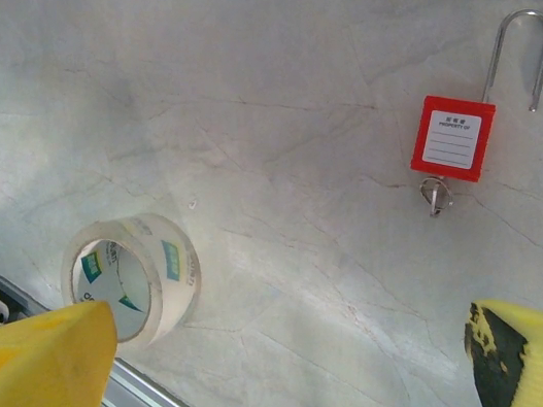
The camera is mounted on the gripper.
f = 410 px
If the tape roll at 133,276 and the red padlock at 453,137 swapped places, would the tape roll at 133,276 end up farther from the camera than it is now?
no

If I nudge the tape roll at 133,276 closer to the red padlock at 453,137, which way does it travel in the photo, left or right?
right

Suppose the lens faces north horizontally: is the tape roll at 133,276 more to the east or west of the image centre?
west

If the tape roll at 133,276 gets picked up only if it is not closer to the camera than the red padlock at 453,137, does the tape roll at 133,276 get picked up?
yes

